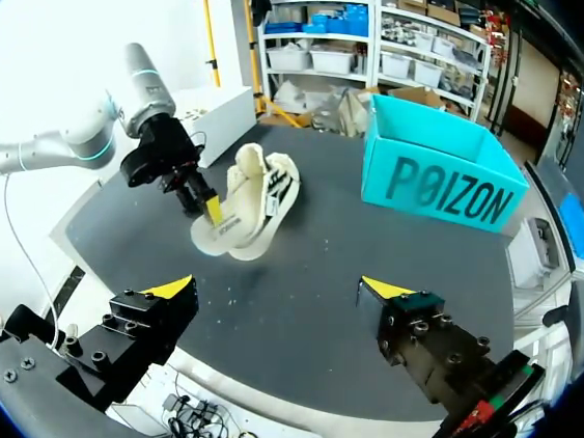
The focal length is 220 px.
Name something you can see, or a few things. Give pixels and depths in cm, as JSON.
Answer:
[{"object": "shoe", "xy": [247, 202], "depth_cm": 37.6}]

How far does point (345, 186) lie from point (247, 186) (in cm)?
22.8

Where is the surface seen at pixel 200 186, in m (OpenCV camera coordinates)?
(-0.127, -0.045, 0.286)

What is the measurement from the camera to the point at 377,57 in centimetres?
156.3

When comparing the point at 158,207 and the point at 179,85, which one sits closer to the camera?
the point at 158,207

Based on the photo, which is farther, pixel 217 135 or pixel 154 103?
pixel 217 135

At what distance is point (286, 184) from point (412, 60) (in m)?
2.075

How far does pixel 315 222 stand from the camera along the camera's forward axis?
420 mm

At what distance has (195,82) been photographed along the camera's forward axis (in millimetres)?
1609

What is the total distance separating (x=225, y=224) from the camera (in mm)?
324

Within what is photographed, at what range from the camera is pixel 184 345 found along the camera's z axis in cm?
26.5

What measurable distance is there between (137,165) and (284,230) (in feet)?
0.900

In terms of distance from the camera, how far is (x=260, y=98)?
2.065 m

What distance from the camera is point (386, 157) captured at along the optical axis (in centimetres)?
35.8

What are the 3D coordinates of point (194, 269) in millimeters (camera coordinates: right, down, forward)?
(-171, 91, 354)

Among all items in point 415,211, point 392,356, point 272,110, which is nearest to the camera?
point 392,356

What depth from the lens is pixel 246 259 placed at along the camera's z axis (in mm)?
367

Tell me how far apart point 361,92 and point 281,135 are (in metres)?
1.604
